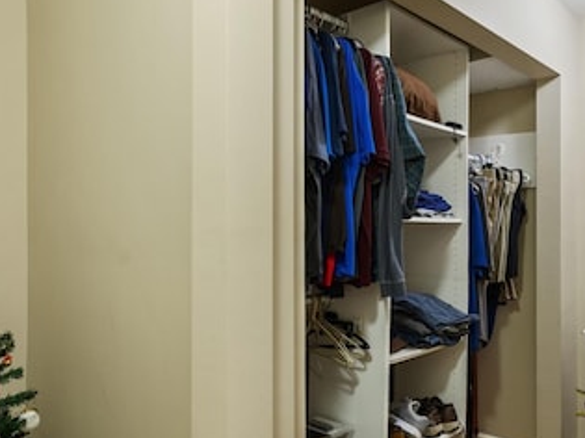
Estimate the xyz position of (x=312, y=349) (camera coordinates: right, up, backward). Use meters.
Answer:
(0.09, -0.52, -2.01)

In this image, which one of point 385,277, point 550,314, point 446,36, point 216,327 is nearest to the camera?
point 216,327

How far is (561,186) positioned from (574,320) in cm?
74

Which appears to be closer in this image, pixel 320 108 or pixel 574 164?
pixel 320 108

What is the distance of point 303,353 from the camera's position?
127 cm

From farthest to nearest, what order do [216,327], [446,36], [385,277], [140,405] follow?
[446,36] → [385,277] → [140,405] → [216,327]

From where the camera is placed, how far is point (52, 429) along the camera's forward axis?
5.80 ft

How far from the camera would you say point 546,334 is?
2607 mm

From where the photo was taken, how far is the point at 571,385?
2.64 m

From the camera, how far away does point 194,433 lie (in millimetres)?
1154

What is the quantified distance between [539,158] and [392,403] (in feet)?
4.93

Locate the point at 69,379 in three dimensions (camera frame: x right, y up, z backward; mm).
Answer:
(-711, -517, -1677)

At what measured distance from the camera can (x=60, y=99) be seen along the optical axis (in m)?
1.75

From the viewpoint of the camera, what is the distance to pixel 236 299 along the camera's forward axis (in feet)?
3.59

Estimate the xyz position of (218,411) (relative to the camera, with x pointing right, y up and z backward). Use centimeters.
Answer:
(-16, -41, -110)

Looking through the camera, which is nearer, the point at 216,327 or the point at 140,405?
the point at 216,327

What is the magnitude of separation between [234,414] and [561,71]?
246cm

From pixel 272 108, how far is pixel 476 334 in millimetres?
1899

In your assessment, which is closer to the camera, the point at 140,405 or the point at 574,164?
the point at 140,405

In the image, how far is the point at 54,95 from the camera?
5.83 feet

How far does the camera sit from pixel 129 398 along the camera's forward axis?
1.40 meters

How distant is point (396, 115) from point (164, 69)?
900 millimetres

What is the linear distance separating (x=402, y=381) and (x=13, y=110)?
6.70 ft
